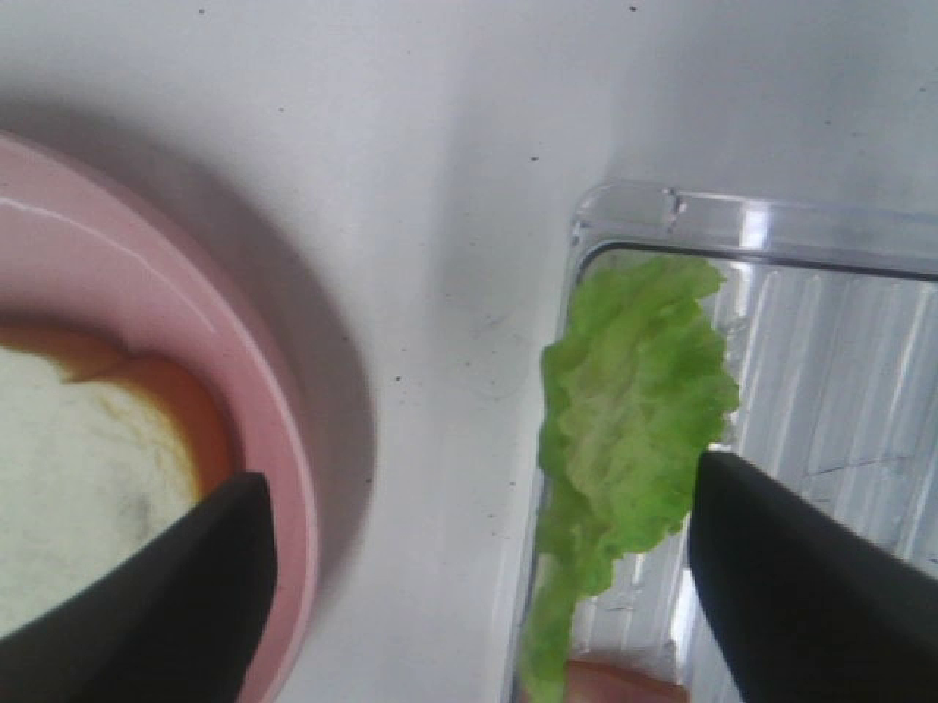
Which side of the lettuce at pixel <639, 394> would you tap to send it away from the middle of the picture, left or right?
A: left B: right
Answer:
A
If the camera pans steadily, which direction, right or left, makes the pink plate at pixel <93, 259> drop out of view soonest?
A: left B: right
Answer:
B
